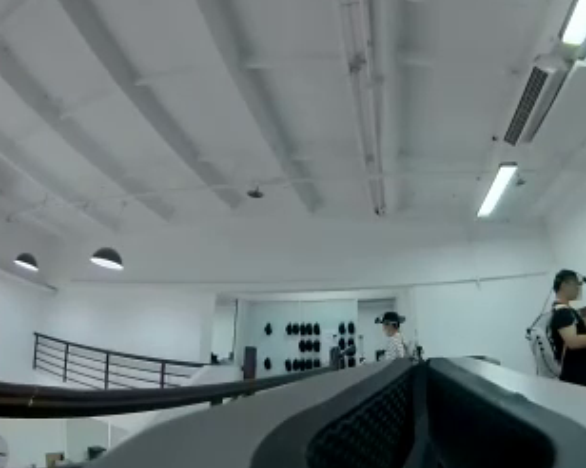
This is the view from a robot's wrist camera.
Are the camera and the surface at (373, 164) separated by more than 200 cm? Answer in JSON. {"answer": true}
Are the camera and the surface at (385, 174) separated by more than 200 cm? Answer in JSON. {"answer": true}
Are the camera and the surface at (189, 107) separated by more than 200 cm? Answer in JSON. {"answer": true}
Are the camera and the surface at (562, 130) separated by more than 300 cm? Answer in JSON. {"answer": false}
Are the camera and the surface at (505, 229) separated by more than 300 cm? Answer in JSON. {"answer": true}
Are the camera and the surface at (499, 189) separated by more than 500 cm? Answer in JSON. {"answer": false}
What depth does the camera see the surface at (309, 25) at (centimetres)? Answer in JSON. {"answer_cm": 216}
